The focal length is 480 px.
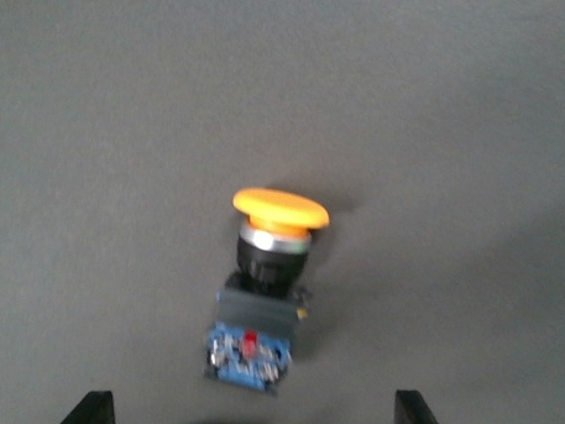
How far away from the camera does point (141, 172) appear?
0.710ft

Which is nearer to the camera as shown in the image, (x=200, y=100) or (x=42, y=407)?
(x=200, y=100)

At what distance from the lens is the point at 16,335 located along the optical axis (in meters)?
0.229

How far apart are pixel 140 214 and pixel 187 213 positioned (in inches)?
0.87

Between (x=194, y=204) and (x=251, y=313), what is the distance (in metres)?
0.058

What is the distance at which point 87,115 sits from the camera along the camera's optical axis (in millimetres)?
215

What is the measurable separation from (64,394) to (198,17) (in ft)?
0.621

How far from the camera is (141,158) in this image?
21.6 cm

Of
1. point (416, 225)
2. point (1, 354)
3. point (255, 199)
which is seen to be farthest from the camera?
point (1, 354)

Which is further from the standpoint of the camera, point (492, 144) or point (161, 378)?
point (161, 378)

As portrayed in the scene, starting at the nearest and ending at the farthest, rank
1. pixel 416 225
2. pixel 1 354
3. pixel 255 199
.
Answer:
pixel 255 199 → pixel 416 225 → pixel 1 354

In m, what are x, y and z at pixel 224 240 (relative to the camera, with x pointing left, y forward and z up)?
(0.026, 0.217, -0.013)

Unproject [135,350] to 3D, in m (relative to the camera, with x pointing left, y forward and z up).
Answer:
(0.071, 0.225, -0.067)

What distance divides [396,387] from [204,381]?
9.0cm

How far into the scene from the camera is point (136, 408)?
22.8cm

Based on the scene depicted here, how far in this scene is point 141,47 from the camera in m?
0.211

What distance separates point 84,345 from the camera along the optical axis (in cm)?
22.7

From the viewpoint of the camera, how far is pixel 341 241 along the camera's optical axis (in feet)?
0.700

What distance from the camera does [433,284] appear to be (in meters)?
0.212

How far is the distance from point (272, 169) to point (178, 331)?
0.088m

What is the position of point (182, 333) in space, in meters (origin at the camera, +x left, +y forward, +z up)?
(0.047, 0.223, -0.057)

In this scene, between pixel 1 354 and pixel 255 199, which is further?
pixel 1 354

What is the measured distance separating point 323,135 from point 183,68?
6.7cm
